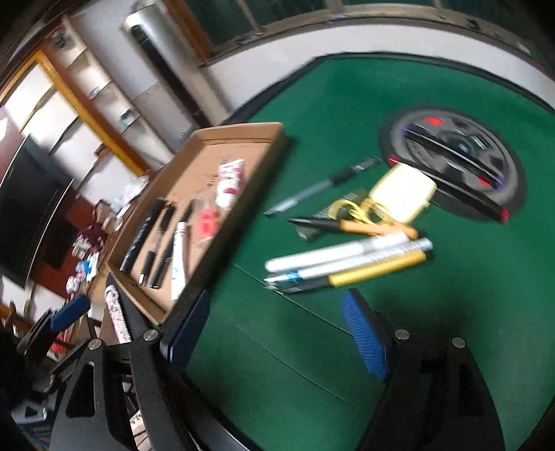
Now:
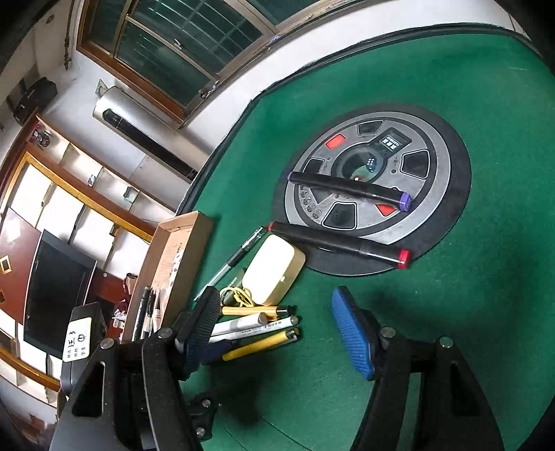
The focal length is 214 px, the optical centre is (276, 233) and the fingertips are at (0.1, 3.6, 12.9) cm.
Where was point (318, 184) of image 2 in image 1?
[434, 142]
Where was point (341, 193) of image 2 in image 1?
[454, 158]
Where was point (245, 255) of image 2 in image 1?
[353, 177]
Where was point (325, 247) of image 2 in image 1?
[447, 190]
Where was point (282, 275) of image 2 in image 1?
[426, 199]
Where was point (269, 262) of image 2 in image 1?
[410, 185]
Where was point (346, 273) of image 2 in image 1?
[464, 215]
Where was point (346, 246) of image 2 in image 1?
[470, 194]
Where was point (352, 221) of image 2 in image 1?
[462, 180]
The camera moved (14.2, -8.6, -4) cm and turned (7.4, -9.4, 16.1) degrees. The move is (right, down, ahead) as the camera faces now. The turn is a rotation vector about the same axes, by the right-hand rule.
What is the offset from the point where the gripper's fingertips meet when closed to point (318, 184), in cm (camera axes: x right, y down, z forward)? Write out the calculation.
In image 1: (434, 142)
Lens distortion: too large to triangulate
Depth by eye ≈ 20.9 cm
Right of the camera ≈ 4.3 cm
Down from the camera ≈ -5.0 cm
Offset = (right, down, depth) - fingertips = (4.3, -5.0, 20.9) - (0.1, 3.6, 12.9) = (4.2, -8.6, 8.0) cm
Would the fingertips close on that exact spot? no
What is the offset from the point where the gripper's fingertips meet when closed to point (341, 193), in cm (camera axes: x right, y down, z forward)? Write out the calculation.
In image 1: (454, 158)
Lens distortion: too large to triangulate
Depth by eye ≈ 19.1 cm
Right of the camera ≈ 6.1 cm
Down from the camera ≈ -3.8 cm
Offset = (right, down, depth) - fingertips = (6.1, -3.8, 19.1) - (0.1, 3.6, 12.9) = (6.0, -7.4, 6.2) cm
Would the fingertips close on that exact spot? no
